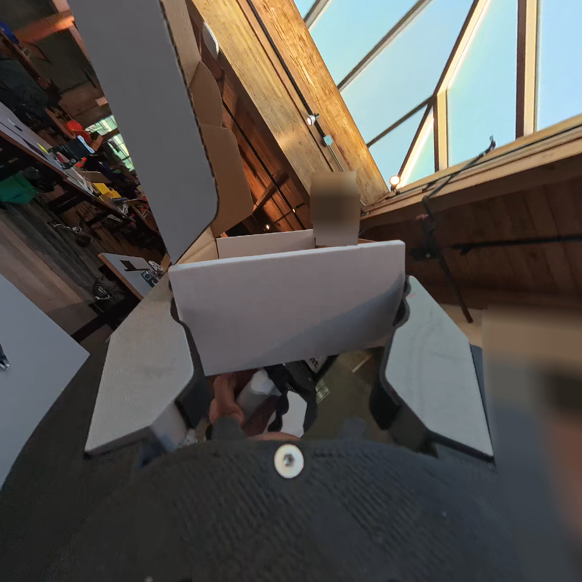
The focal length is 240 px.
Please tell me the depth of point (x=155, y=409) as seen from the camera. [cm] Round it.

6

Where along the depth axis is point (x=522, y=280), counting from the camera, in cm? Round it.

228

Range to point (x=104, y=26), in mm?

72

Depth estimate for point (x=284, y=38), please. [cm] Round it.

298

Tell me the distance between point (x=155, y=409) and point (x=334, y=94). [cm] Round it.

419

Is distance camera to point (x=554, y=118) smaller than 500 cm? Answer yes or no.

yes

